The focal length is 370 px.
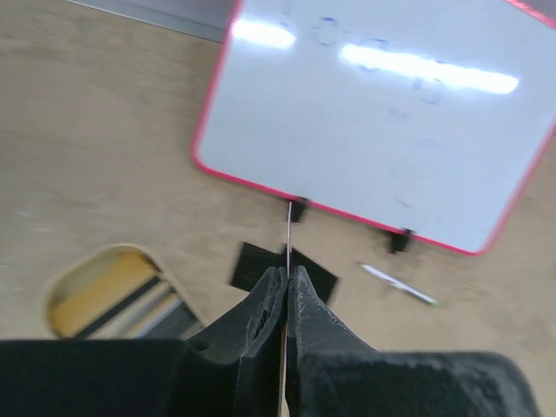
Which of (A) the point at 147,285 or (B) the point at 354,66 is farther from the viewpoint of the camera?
(B) the point at 354,66

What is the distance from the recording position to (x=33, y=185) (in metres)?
0.38

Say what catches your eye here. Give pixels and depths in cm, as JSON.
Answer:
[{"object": "table", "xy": [64, 130], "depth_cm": 40.5}, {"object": "whiteboard", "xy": [386, 122], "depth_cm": 42.9}, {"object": "pen", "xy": [399, 285], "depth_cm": 49.0}, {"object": "oval dish", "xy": [64, 287], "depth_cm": 33.2}, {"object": "thin card", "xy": [288, 230], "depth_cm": 46.2}]

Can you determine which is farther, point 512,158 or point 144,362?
point 512,158

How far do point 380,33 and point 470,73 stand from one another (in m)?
0.12

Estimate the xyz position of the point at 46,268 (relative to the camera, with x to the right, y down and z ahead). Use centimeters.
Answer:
(-21.4, 5.5, 36.1)

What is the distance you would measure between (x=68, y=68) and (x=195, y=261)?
25.4 centimetres

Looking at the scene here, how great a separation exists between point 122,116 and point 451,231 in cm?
43.4

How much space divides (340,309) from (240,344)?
1.316 feet

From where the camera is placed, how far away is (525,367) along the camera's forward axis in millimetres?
534

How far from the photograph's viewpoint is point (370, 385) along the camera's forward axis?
30 mm

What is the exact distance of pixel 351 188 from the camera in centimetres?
45.2

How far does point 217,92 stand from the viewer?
0.40 m

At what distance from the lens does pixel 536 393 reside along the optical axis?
527mm

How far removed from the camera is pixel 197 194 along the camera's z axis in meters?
0.44

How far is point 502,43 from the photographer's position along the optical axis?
0.41m

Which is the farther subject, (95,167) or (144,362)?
(95,167)

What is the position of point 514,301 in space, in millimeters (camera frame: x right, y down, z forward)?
(382, 149, 568)
